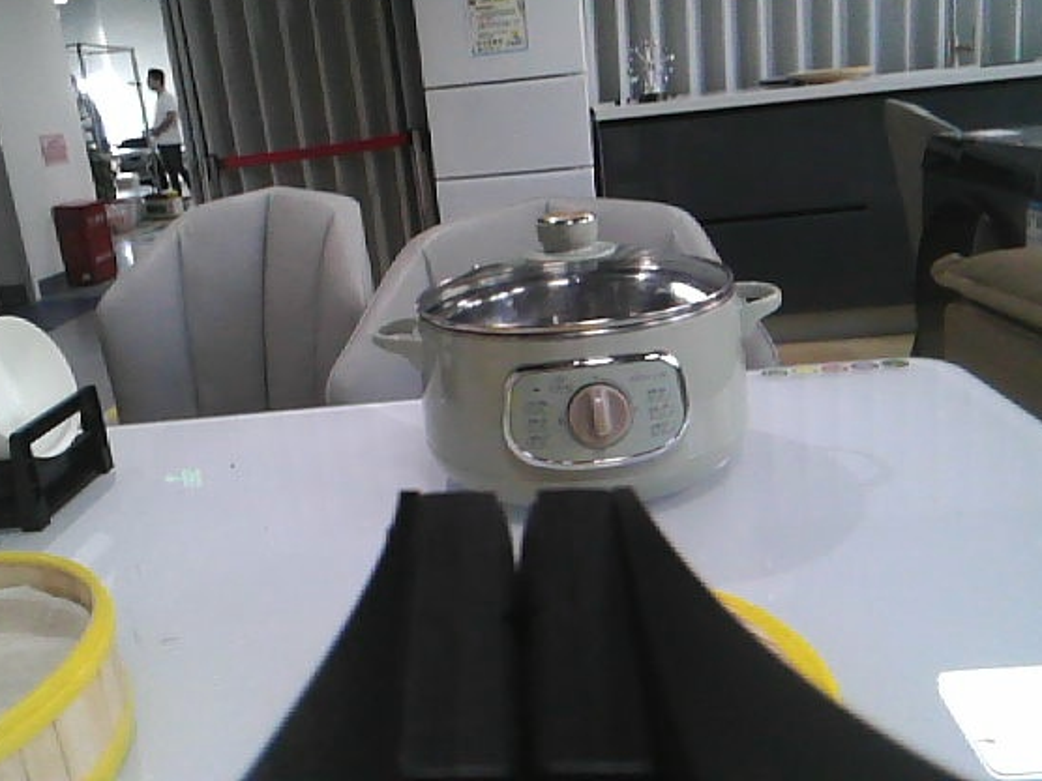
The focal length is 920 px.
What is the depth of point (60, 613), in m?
0.51
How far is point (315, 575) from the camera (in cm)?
60.6
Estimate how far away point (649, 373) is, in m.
0.59
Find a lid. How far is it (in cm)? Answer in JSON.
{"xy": [482, 298], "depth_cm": 66.0}
